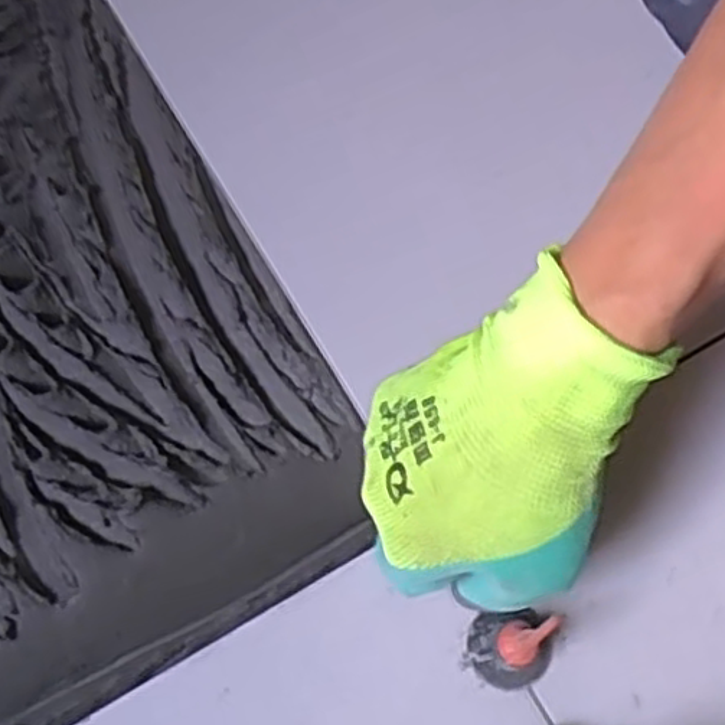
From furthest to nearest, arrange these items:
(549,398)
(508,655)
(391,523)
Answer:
1. (508,655)
2. (391,523)
3. (549,398)

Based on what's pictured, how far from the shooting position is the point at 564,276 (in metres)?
0.30

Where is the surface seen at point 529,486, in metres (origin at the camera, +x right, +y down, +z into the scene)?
(0.056, 0.041, 0.305)

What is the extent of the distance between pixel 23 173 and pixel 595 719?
369 mm

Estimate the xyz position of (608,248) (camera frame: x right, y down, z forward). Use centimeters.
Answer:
(7.8, -3.6, 28.7)

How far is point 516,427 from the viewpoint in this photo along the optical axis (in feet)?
0.99

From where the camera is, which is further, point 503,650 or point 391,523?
point 503,650

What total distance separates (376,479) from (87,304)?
0.598 feet

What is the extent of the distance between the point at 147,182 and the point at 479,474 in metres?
0.25

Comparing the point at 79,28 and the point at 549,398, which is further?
the point at 79,28

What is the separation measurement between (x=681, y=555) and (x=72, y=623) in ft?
0.87

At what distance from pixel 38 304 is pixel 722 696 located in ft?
1.15

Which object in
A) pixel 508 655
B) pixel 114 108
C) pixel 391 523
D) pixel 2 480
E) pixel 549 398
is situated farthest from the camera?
pixel 114 108

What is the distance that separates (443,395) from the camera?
12.78 inches

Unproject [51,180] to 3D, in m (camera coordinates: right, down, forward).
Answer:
(-0.158, -0.092, 0.453)

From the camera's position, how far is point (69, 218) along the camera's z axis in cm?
44.6

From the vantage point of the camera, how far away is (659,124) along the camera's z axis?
0.29 metres

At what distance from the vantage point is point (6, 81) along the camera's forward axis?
46.7cm

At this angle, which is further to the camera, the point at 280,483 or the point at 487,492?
the point at 280,483

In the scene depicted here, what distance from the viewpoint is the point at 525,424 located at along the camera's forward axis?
300 millimetres

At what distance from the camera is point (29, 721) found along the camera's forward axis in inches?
15.18

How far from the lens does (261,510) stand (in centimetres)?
40.8

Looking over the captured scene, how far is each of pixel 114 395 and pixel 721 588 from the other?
0.28m
